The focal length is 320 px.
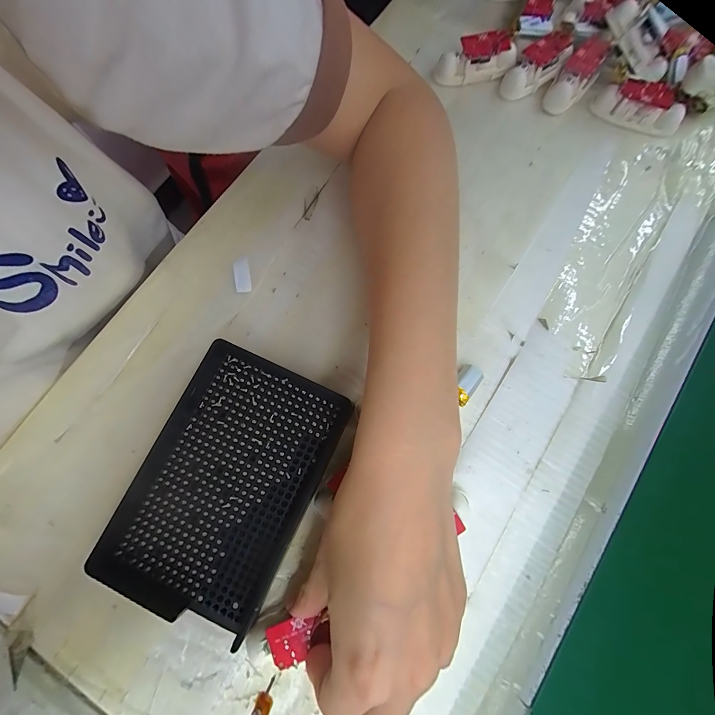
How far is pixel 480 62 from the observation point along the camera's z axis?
236mm

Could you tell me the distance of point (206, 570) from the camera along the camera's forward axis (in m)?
0.176

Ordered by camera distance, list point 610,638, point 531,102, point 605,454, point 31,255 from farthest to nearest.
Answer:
point 610,638 → point 531,102 → point 605,454 → point 31,255

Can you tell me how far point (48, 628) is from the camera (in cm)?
18.2

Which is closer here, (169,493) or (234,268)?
(169,493)

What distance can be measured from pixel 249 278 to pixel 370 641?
0.207 metres

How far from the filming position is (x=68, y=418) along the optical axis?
0.672 feet

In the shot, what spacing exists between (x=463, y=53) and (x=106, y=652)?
46.0 centimetres

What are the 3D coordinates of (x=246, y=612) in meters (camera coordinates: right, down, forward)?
(-0.059, 0.136, 0.171)

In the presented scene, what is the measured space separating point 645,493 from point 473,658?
0.298 m

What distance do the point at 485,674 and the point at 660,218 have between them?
31.3cm

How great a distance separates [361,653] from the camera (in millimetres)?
115

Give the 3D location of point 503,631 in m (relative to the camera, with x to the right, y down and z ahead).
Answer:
(0.082, 0.154, 0.181)

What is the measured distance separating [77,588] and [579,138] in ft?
1.471

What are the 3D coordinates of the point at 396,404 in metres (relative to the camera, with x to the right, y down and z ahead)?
(0.016, 0.020, 0.136)

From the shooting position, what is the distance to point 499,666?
0.178m

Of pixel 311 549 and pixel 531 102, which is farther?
pixel 531 102

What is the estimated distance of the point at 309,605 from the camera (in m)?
0.162

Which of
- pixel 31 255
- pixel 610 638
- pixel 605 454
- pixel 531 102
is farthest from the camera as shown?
pixel 610 638

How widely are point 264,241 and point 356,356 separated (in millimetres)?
107

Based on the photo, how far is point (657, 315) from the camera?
0.213 metres

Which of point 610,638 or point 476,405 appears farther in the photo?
point 610,638

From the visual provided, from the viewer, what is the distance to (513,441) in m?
0.202
